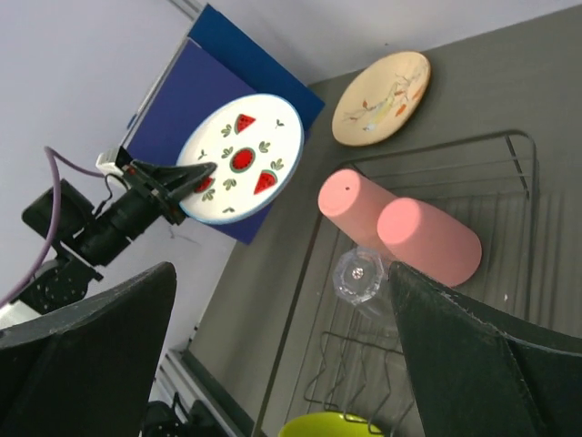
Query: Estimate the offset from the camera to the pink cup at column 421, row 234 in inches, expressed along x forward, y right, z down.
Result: 13.6, 5.0, 0.5
